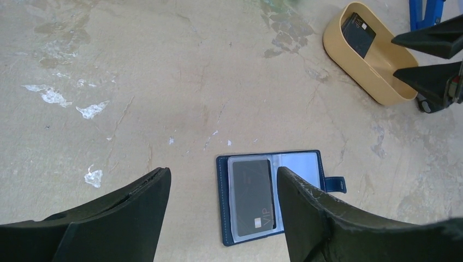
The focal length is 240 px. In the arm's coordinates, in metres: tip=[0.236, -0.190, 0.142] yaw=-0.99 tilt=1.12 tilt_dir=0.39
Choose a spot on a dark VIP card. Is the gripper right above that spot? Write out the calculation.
Dark VIP card: at (251, 171)
Spot straight below the gripper: (184, 181)
Offset right in the picture ≈ 0.080 m
Offset up in the picture ≈ 0.014 m
Picture right, in the arm's axes = (cos(yaw), sin(yaw)) = (cos(-0.99), sin(-0.99)) = (0.549, -0.836)
Picture up, in the arm's axes = (-sin(yaw), cos(yaw)) = (0.836, 0.549)
Move = offset right × picture right + offset up × picture up = 0.080 × (0.549, -0.836) + 0.014 × (0.836, 0.549) = (0.056, -0.059) m
New position = tip + move = (0.236, -0.190) + (0.056, -0.059) = (0.292, -0.249) m
Length of the move = √(0.056² + (-0.059)²) = 0.081 m
Lined up (within 0.02 m)? 0.081 ≥ 0.02, so no
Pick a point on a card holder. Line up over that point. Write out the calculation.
Card holder: at (243, 229)
Spot straight below the gripper: (184, 181)
Offset right in the picture ≈ 0.070 m
Offset up in the picture ≈ -0.053 m
Picture right, in the arm's axes = (cos(yaw), sin(yaw)) = (cos(-0.99), sin(-0.99)) = (0.549, -0.836)
Picture up, in the arm's axes = (-sin(yaw), cos(yaw)) = (0.836, 0.549)
Move = offset right × picture right + offset up × picture up = 0.070 × (0.549, -0.836) + (-0.053) × (0.836, 0.549) = (-0.006, -0.088) m
New position = tip + move = (0.236, -0.190) + (-0.006, -0.088) = (0.230, -0.278) m
Length of the move = √((-0.006)² + (-0.088)²) = 0.088 m
Already lined up (within 0.02 m)? 0.088 ≥ 0.02, so no
